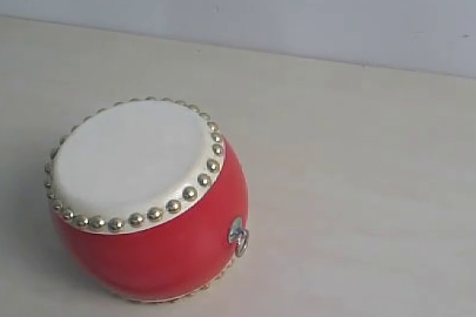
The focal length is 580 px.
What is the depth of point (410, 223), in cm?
45.8
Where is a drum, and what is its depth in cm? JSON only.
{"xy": [146, 187], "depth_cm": 36.8}
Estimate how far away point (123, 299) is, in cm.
44.2
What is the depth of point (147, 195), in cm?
36.4
